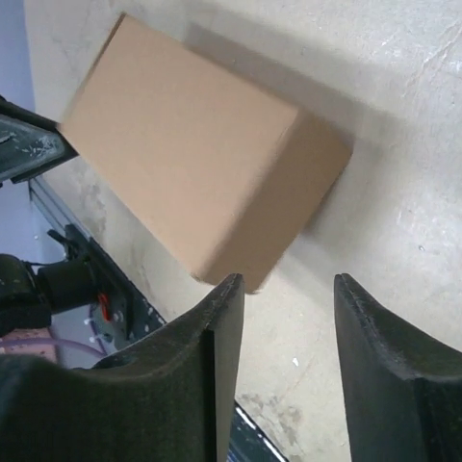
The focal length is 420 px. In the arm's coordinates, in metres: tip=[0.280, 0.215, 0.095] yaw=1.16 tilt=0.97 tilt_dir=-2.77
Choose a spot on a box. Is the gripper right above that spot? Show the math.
Box: pixel (218, 161)
Where the gripper would land: (413, 236)
Offset right in the image ≈ -0.072 m
Offset up in the image ≈ 0.035 m
Image right, in the arm's axes = (cos(yaw), sin(yaw)) = (cos(1.16), sin(1.16)) = (0.399, 0.917)
Image up, in the arm's axes = (-sin(yaw), cos(yaw)) = (-0.917, 0.399)
Move = offset right × image right + offset up × image up = -0.072 × (0.399, 0.917) + 0.035 × (-0.917, 0.399) = (-0.061, -0.052) m
Target = tip + move = (0.280, 0.215) + (-0.061, -0.052) = (0.219, 0.163) m
Length of the move = √((-0.061)² + (-0.052)²) = 0.080 m
Lined up (within 0.02 m)? 0.080 ≥ 0.02, so no
